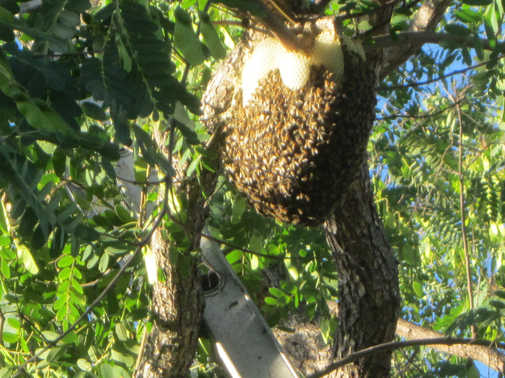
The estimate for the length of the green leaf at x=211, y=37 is 6 cm.
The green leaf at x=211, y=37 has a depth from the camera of 93 cm.
